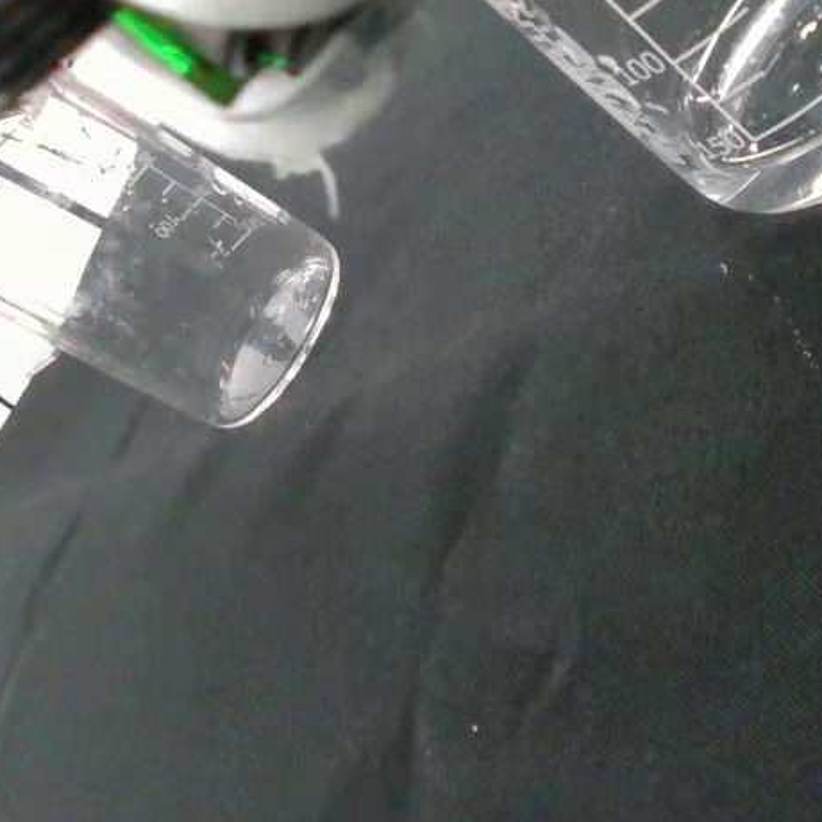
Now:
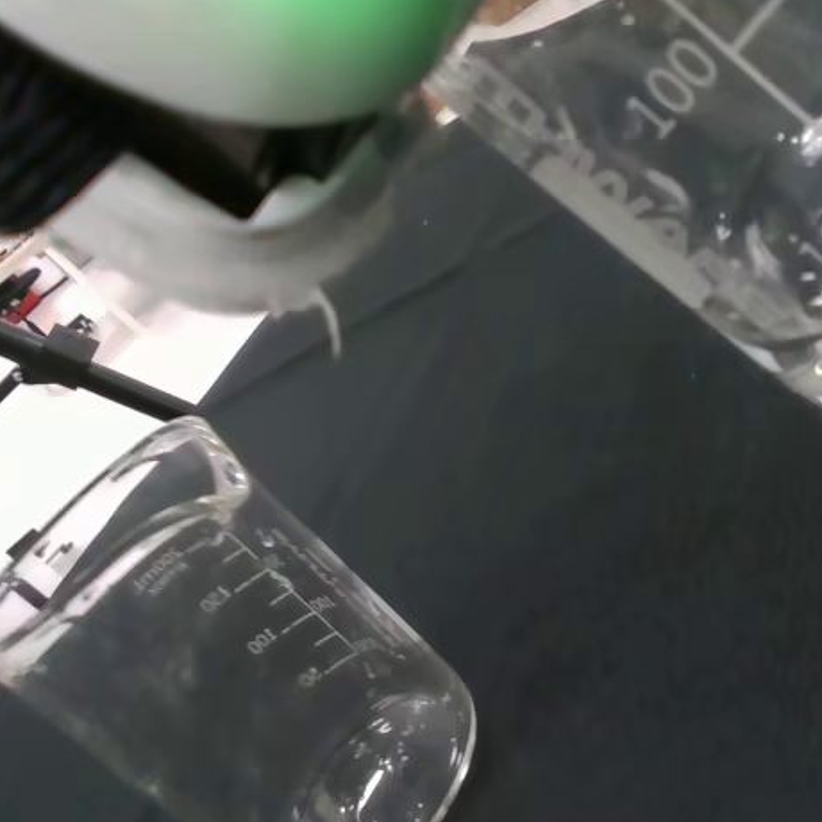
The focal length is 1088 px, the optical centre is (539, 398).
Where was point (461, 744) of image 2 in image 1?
[322, 295]
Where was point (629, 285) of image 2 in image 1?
out of view
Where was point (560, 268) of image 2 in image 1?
out of view
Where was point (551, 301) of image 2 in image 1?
out of view
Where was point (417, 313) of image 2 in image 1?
out of view
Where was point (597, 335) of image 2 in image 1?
out of view
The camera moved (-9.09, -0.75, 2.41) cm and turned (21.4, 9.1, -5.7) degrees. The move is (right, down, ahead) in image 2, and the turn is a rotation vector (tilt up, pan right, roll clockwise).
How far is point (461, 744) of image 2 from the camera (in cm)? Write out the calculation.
In image 1: (322, 295)
Lens distortion: small
Without the rotation = (322, 295) rotated by (-21.4, -9.1, 5.7) degrees = (114, 682)
Disparity in x = 114 - 461 = -347 px
Pixels from centre = 114 - 539 = -425 px
Depth = (focal length * move right - pixels from centre * move ahead) / disparity = (1088 * (-9.09) - (-425) * 2.41) / (-347) = (-9889.92 - (-1024.25)) / (-347) = -8865.67 / (-347) = 25.5 cm
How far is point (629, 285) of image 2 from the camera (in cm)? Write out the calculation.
In image 1: out of view, so can't triangulate
Estimated depth ~ 40.2 cm
